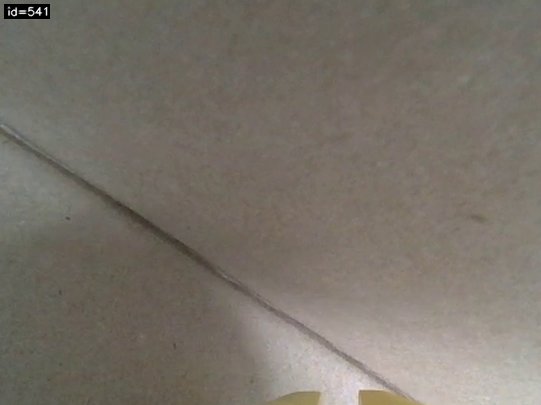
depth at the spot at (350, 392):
5 in
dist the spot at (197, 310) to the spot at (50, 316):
1 in
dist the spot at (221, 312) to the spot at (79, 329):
1 in
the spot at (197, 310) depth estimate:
4 in
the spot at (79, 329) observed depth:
3 in
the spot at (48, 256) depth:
3 in
